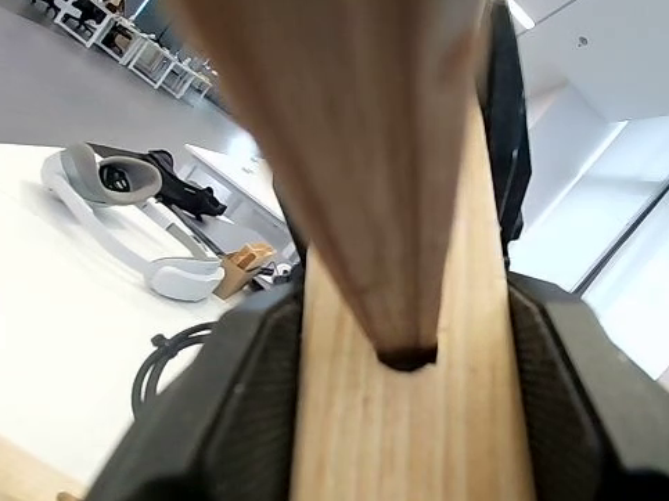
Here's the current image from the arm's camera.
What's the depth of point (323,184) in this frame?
Approx. 5 cm.
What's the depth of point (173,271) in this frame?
Approx. 68 cm.
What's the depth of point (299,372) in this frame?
Approx. 8 cm.
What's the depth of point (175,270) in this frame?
Approx. 68 cm.
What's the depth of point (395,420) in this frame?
Approx. 7 cm.
